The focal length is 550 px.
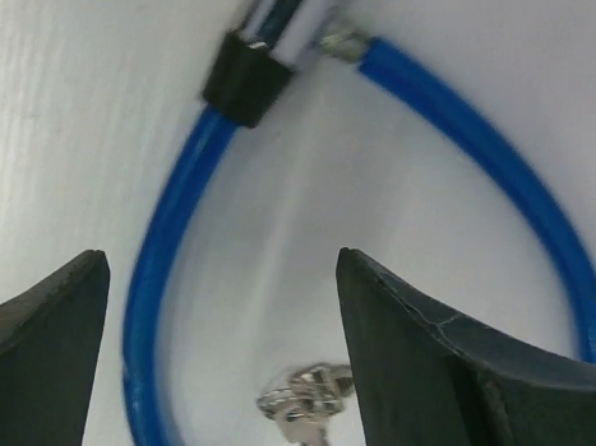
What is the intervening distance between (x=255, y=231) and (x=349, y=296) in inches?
2.15

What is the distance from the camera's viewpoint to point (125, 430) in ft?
0.673

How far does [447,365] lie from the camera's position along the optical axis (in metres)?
0.080

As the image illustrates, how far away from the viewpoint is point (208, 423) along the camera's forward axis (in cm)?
20.9

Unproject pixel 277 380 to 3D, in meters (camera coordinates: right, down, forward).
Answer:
(-0.008, 0.058, 0.207)

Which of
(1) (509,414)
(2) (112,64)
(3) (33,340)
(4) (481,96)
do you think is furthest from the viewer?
(4) (481,96)

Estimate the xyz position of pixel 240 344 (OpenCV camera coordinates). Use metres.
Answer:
(-0.021, 0.044, 0.200)

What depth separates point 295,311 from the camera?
0.199m

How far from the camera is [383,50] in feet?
0.527

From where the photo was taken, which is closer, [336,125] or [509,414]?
[509,414]

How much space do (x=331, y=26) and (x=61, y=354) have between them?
11.1 cm

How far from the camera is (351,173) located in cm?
18.4

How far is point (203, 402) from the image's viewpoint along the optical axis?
0.205m

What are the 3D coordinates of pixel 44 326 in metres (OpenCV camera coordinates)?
(-0.044, 0.018, 0.092)

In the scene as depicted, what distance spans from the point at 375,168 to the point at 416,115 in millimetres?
21

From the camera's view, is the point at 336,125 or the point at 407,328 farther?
the point at 336,125

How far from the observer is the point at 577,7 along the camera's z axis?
0.587ft

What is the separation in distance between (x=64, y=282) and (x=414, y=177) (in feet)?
0.392

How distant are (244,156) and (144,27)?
5.0 centimetres

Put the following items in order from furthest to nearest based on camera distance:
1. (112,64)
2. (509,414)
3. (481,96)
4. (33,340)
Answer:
(481,96)
(112,64)
(33,340)
(509,414)

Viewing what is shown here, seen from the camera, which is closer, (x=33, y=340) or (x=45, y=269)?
(x=33, y=340)

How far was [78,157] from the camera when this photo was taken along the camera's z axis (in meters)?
0.170

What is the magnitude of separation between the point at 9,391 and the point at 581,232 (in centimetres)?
18.9
